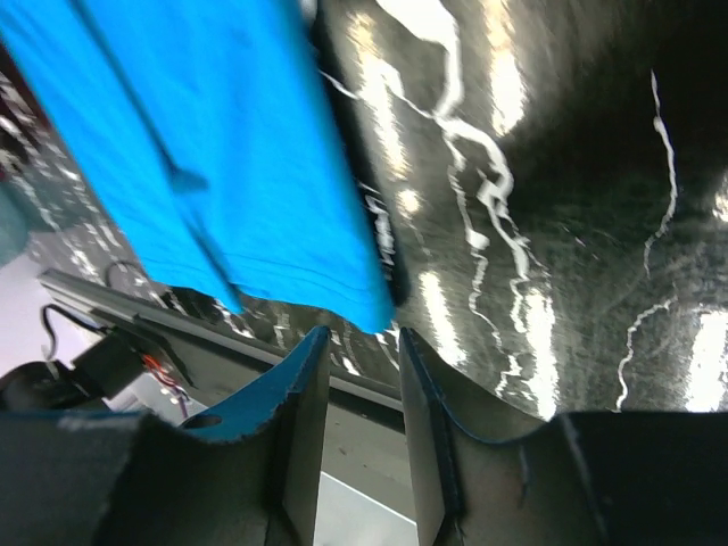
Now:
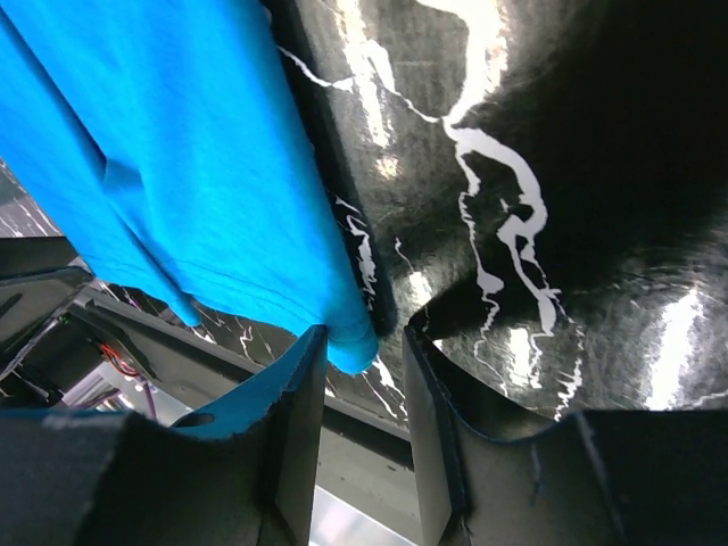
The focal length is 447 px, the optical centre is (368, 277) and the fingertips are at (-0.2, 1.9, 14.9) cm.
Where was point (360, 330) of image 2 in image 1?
[380, 294]
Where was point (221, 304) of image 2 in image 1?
[262, 290]
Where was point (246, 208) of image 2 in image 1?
[290, 198]
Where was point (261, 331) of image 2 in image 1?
[294, 316]
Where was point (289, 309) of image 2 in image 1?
[320, 284]
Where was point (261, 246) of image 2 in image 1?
[300, 230]
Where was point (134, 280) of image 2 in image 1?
[186, 279]
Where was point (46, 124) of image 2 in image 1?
[131, 144]
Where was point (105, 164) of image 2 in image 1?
[176, 174]
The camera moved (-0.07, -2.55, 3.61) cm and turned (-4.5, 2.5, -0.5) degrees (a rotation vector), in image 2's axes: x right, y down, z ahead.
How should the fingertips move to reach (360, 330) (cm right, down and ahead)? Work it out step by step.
In image 1: (380, 294)
Lens distortion: small
With the camera's turn undone = (380, 294) rotated by (4.5, -2.5, 0.5) degrees = (360, 259)
Shift in y = 259 − 330 = -71 px
Pixels from centre = 259 − 277 = -18 px
Depth = (focal length × move down − pixels from centre × move ahead) ÷ shift = (447 × (-2.55) − (-18) × 3.61) ÷ (-71) = (-1139.85 − (-64.98)) ÷ (-71) = -1074.87 ÷ (-71) = 15.1 cm
Right of the camera = (x − centre x) × depth ÷ focal length = (360 − 368) × 15.1 ÷ 447 = -0.3 cm
Down from the camera = (y − centre y) × depth ÷ focal length = (330 − 277) × 15.1 ÷ 447 = 1.8 cm
From the fingertips = (right, down, depth) − fingertips = (-0.3, 1.8, 15.1) − (-0.2, 1.9, 14.9) = (-0.1, -0.1, 0.2) cm
Would the fingertips close on that exact spot? yes
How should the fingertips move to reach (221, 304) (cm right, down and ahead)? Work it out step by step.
In image 1: (262, 290)
Lens distortion: small
With the camera's turn undone = (262, 290) rotated by (4.5, -2.5, 0.5) degrees = (241, 254)
Shift in y = 254 − 304 = -50 px
Pixels from centre = 254 − 277 = -23 px
Depth = (focal length × move down − pixels from centre × move ahead) ÷ shift = (447 × (-2.55) − (-23) × 3.61) ÷ (-50) = (-1139.85 − (-83.03)) ÷ (-50) = -1056.82 ÷ (-50) = 21.1 cm
Right of the camera = (x − centre x) × depth ÷ focal length = (221 − 368) × 21.1 ÷ 447 = -6.9 cm
Down from the camera = (y − centre y) × depth ÷ focal length = (304 − 277) × 21.1 ÷ 447 = 1.3 cm
From the fingertips = (right, down, depth) − fingertips = (-6.9, 1.3, 21.1) − (-0.2, 1.9, 14.9) = (-6.7, -0.6, 6.2) cm
Would the fingertips close on that exact spot? no
